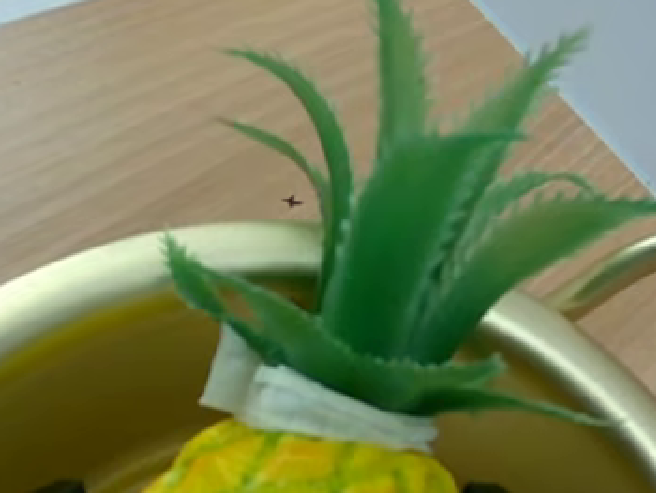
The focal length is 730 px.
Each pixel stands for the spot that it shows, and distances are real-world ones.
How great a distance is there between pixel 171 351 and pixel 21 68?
142 millimetres

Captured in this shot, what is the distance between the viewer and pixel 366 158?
9.50 inches

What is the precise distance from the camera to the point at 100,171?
0.718 feet

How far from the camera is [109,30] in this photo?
0.248 m

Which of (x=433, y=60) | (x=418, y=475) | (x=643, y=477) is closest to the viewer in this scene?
(x=418, y=475)

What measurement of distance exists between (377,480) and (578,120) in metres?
0.216

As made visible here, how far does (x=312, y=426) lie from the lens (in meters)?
0.094

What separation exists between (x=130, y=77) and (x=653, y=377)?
0.623 ft

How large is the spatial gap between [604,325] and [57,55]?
19.3 cm

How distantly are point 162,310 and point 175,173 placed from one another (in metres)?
0.105

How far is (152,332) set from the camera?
0.415 ft

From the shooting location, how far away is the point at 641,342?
22.5cm

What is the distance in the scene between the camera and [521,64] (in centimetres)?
28.2

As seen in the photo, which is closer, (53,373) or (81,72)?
(53,373)

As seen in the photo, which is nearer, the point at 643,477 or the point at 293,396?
the point at 293,396

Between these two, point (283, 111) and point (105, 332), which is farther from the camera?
point (283, 111)

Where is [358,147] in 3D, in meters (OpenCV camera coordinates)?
(0.010, -0.032, 0.244)

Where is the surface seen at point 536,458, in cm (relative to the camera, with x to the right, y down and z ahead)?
(3.8, 3.9, 12.8)

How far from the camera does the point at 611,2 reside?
24.4 cm

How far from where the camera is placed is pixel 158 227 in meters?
0.213

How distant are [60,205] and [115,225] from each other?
0.054 feet

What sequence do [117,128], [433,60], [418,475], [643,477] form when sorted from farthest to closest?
[433,60], [117,128], [643,477], [418,475]

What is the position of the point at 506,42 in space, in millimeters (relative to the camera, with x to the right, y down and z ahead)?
(69, -78, 286)
